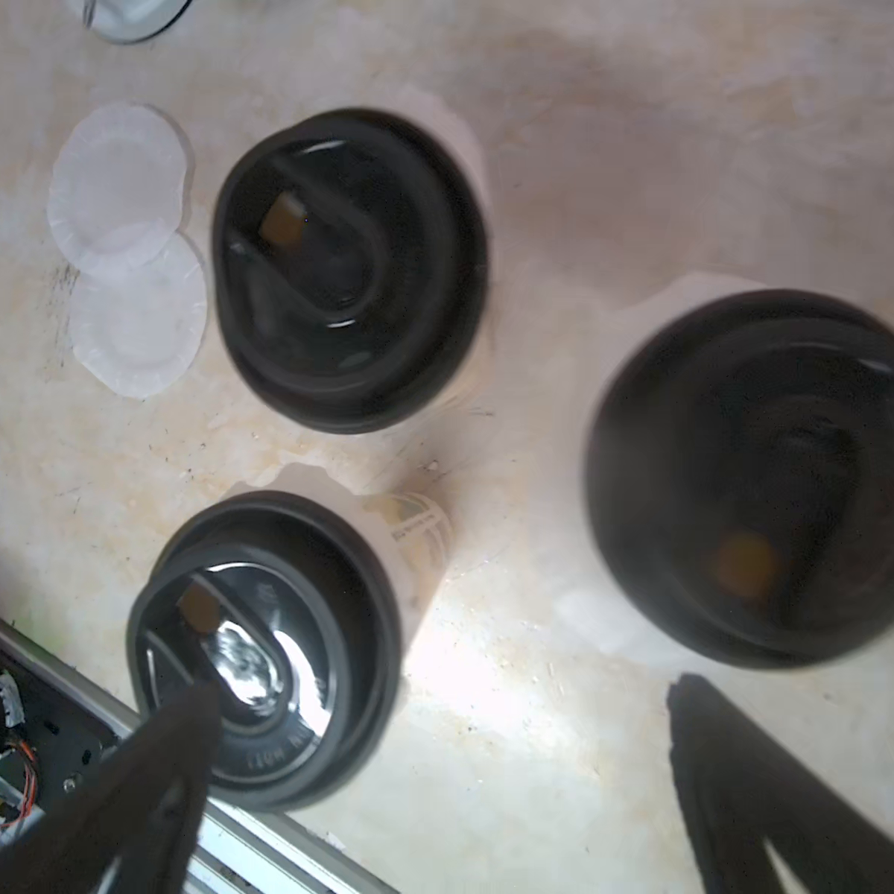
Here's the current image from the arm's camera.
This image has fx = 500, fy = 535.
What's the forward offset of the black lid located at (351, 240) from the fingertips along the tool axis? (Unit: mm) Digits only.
86
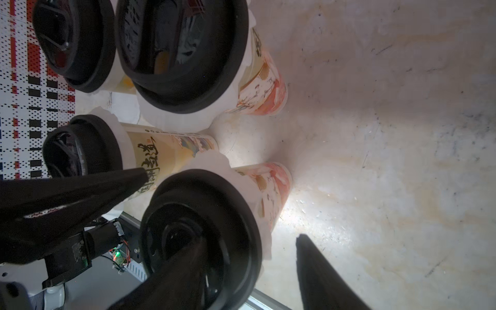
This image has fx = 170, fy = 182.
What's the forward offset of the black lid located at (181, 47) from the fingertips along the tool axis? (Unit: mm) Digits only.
44
